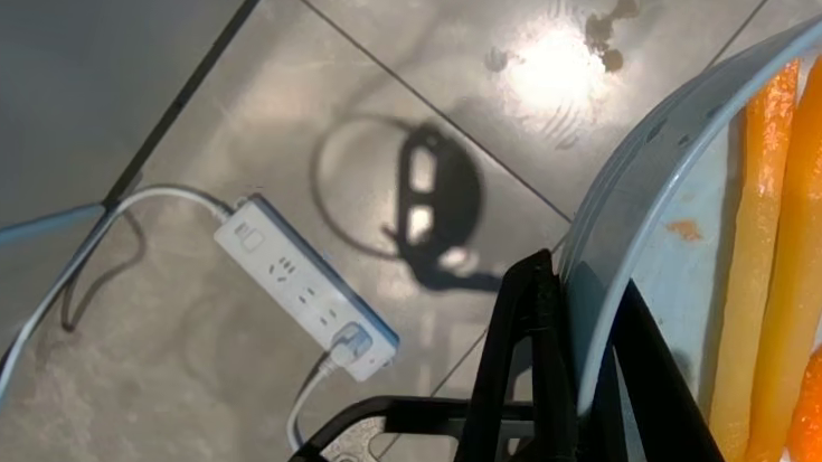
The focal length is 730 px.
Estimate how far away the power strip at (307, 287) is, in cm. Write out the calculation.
Real size ≈ 20.8 cm
Edges: (234, 214), (385, 365)
Apparent size = sqrt((385 - 234)^2 + (365 - 214)^2) = 214 px
Depth = focal length * real size / apparent size = 730 * 20.8 / 214 = 71.0 cm
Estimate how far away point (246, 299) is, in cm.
75.2
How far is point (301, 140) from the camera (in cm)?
71.3
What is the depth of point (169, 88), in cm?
57.5
